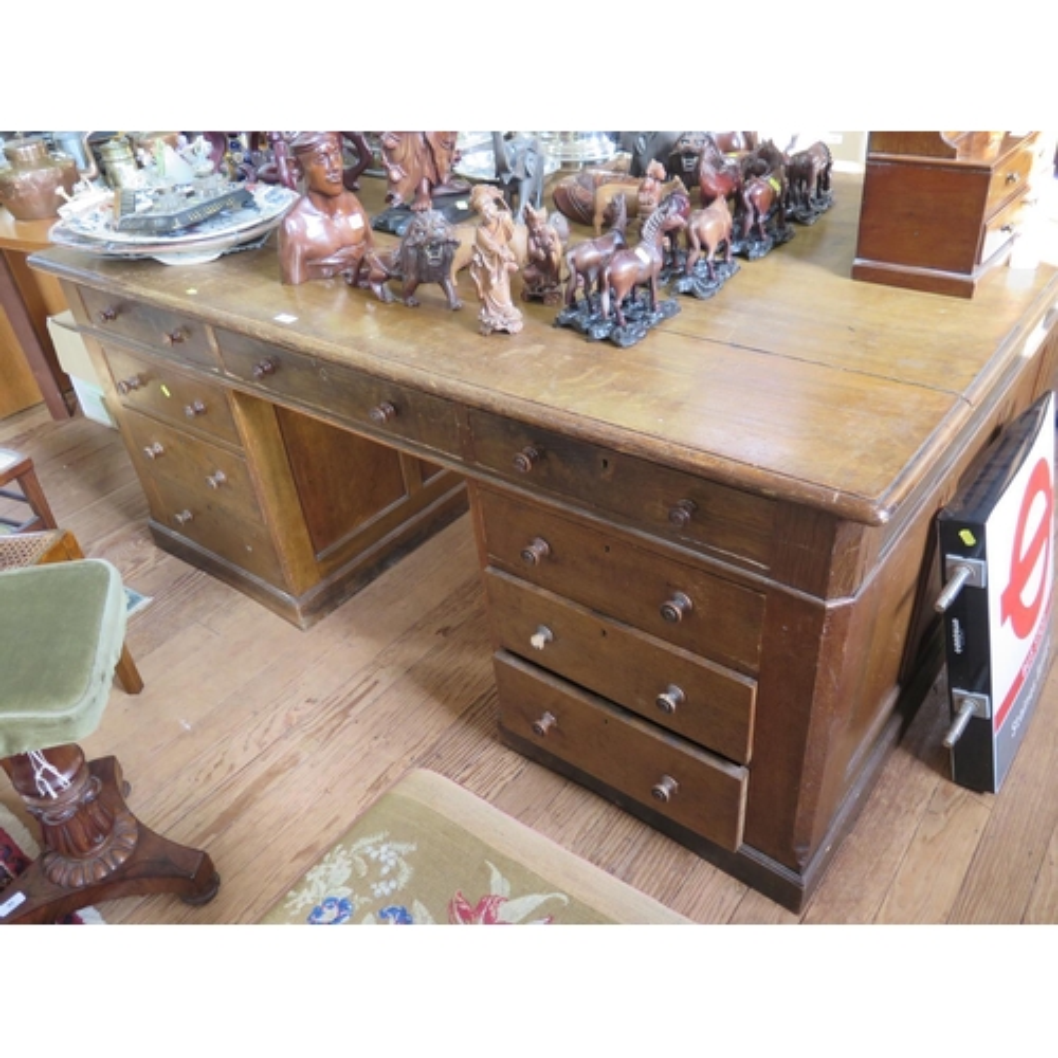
[request] What distance separates the spot at pixel (187, 860) from the desk drawer located at (629, 489)?
(1) 0.22 metres (2) 0.98 metres (3) 0.10 metres (4) 0.46 metres
[reply] (2) 0.98 metres
[request] What's the distance to the desk drawer located at (629, 489) from the camera position?
(1) 1.83 metres (2) 0.99 metres
[reply] (1) 1.83 metres
[request] Could you figure out which of the wooden plinth box located at (942, 208) and the wooden figurine located at (329, 223) is farther away?
(1) the wooden figurine (2) the wooden plinth box
[reply] (1) the wooden figurine
[request] How much distance separates the camera from the spot at pixel (735, 682)?
(1) 1.90 metres (2) 8.57 metres (3) 4.04 metres
[reply] (1) 1.90 metres
[request] Depth of the spot at pixel (477, 762) from the viewer?
(1) 10.16 metres (2) 4.96 metres (3) 2.43 metres (4) 1.18 metres
[reply] (3) 2.43 metres
[request] How far is the spot at pixel (602, 407) from me, looking through this camera?
(1) 7.66 metres (2) 1.80 metres (3) 4.73 metres (4) 2.92 metres
[reply] (2) 1.80 metres
[request] Calculate the distance from the wooden figurine located at (329, 223) to the spot at pixel (735, 682).
(1) 1.02 metres (2) 0.71 metres (3) 0.49 metres
[reply] (1) 1.02 metres
